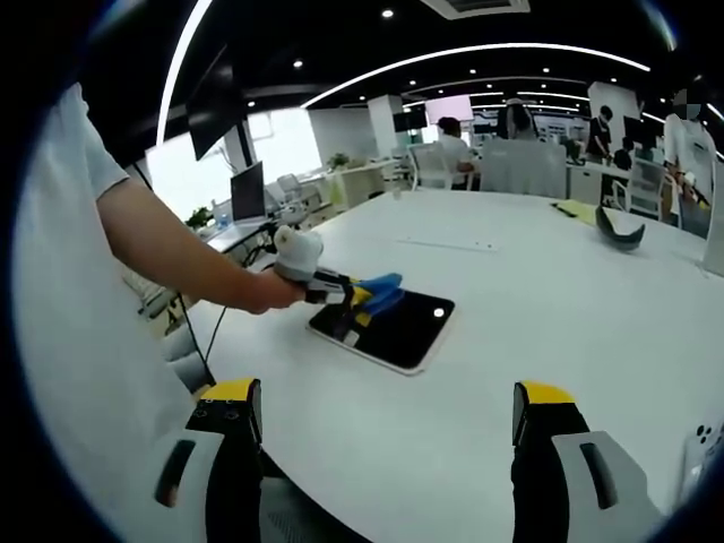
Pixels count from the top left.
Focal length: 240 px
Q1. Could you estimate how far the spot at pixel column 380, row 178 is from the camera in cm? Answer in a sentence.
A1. The range from the camera to the spot at pixel column 380, row 178 is 445.6 centimetres.

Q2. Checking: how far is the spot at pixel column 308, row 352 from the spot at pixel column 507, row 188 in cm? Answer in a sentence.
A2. The straight-line distance between the spot at pixel column 308, row 352 and the spot at pixel column 507, row 188 is 111.7 centimetres.

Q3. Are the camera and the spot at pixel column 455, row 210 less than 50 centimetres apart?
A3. No

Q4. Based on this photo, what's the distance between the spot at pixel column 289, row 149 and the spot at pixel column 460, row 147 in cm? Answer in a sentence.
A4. The estimated distance from the spot at pixel column 460, row 147 to the spot at pixel column 289, row 149 is 403.4 centimetres.

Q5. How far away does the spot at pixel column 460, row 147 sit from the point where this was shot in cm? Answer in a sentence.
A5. From the lens, the spot at pixel column 460, row 147 is about 193.2 centimetres away.

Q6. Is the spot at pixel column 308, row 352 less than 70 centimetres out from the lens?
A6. Yes

